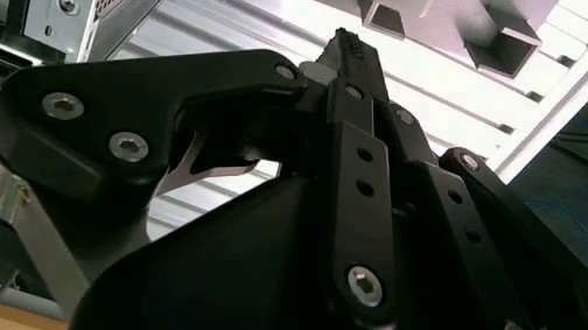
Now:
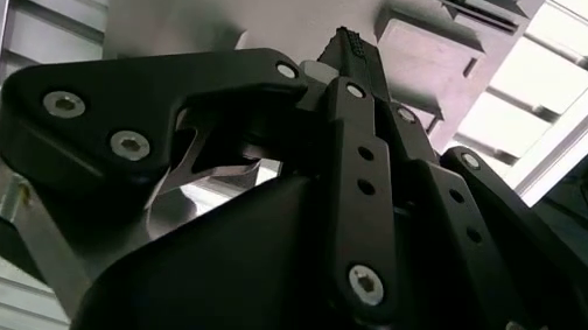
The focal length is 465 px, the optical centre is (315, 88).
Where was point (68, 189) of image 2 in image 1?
on the gripper
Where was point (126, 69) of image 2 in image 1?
on the gripper
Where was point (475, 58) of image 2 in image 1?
out of view
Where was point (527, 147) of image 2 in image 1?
out of view
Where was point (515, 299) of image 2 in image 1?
on the gripper
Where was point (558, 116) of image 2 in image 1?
out of view
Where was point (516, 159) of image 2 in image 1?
out of view
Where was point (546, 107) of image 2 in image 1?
out of view
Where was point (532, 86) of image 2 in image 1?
out of view
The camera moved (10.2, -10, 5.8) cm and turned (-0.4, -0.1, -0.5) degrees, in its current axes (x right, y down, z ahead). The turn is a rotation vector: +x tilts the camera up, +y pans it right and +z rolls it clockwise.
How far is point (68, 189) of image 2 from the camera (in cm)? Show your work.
Same point in image 1: it moves with the camera, so can't triangulate
Depth ≈ 7.2 cm
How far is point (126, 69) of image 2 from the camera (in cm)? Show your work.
Same point in image 1: it moves with the camera, so can't triangulate
Depth ≈ 9.1 cm
